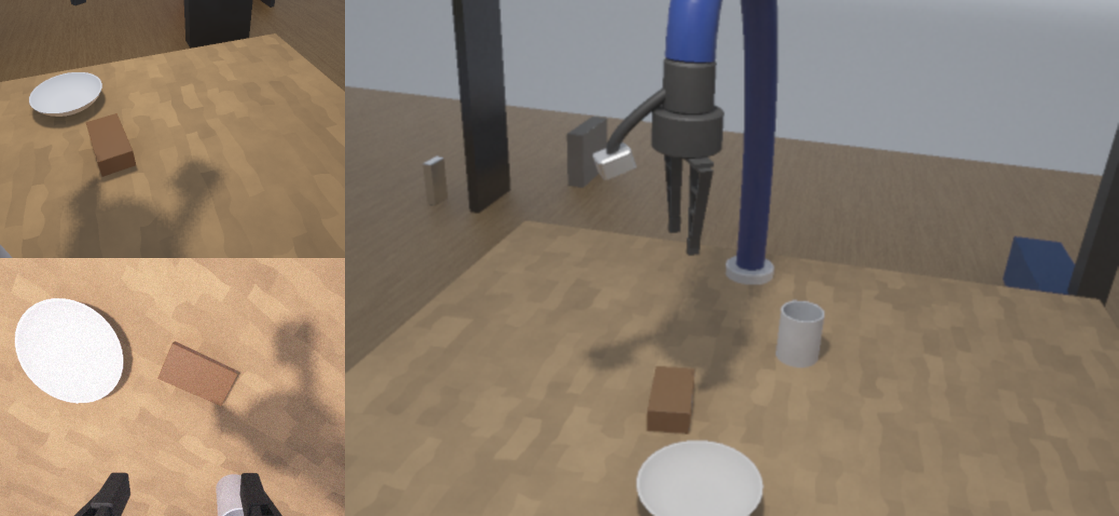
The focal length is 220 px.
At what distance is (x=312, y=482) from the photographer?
0.367 metres

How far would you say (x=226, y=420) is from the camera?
356mm

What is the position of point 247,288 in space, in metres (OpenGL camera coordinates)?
(0.108, 0.138, -0.296)

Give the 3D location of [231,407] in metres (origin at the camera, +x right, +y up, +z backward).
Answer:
(0.100, -0.035, -0.349)

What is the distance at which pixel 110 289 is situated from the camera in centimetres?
32.6

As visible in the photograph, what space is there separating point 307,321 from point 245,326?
0.091 meters

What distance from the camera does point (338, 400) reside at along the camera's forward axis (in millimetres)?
318

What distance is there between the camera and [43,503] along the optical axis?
0.456m

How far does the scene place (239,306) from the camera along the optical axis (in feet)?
1.000

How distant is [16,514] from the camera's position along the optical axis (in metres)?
0.471

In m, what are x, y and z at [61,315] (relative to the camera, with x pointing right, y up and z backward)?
(-0.143, 0.096, -0.334)

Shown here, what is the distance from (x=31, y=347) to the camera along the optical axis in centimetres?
34.7

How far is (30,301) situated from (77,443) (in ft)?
0.741

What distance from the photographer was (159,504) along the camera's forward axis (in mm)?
426

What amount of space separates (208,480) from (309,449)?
19.5 cm
